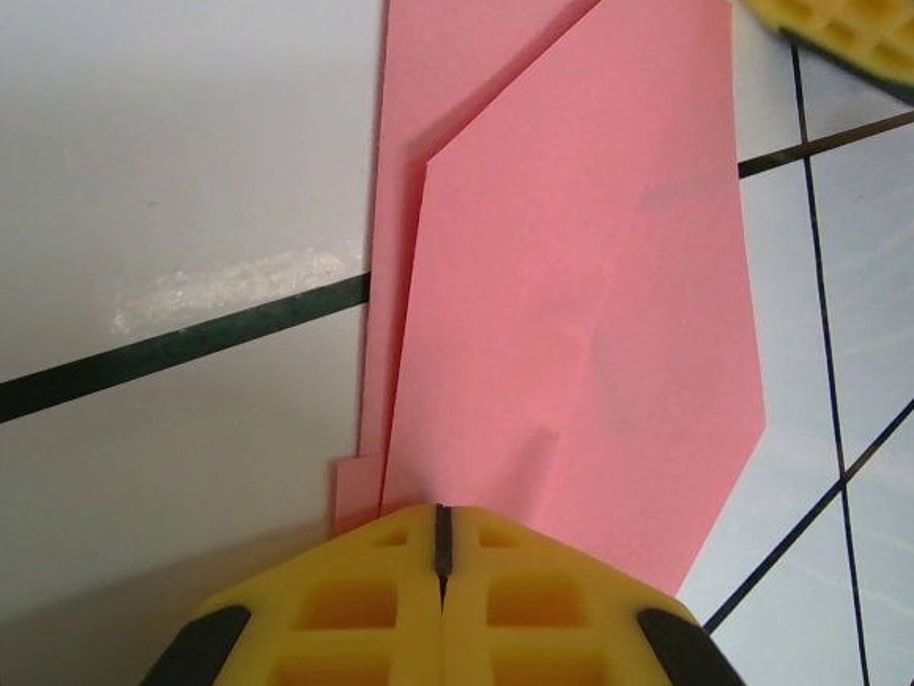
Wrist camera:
> left or right of the jaws: the paper at (594,278)
The lateral correction needed for the paper at (594,278) is to the right.
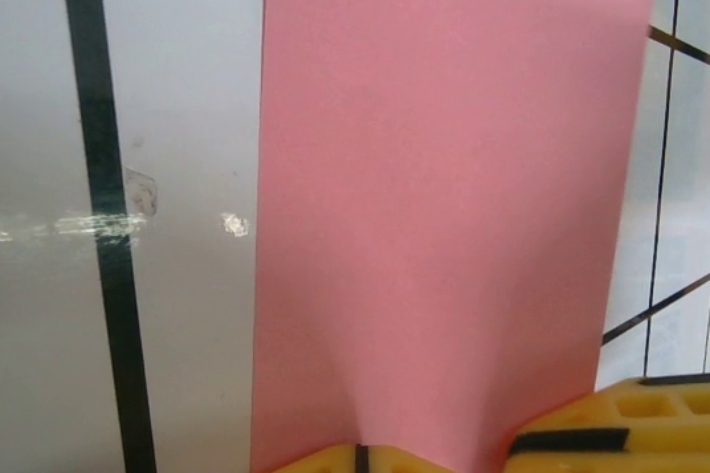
> left or right of the jaws: the paper at (449,198)
The lateral correction needed for the paper at (449,198) is to the right.
